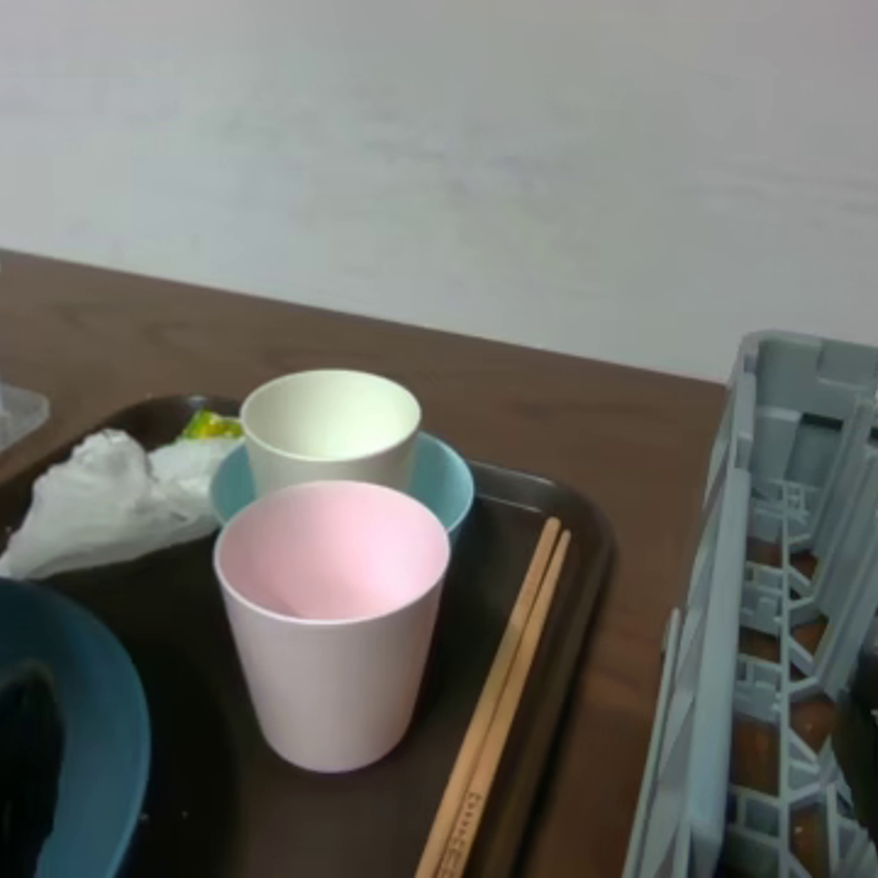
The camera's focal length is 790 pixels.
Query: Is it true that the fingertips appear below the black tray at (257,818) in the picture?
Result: Nope.
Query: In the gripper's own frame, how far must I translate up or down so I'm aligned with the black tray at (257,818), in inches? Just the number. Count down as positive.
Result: 6.2
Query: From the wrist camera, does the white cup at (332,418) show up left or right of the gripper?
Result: left
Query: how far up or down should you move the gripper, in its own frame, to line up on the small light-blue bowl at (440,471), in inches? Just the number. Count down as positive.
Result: 4.0
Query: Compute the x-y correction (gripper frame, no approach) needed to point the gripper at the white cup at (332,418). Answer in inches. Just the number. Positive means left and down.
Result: (1.9, 2.8)
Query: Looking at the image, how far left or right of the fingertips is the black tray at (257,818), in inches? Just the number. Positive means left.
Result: 2.4
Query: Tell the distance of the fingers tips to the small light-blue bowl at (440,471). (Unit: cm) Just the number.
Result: 28.5
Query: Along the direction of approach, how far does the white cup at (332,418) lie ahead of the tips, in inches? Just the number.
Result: 10.1
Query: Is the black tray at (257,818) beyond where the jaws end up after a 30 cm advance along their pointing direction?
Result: Nope.
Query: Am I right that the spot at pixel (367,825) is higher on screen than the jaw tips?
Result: Nope.
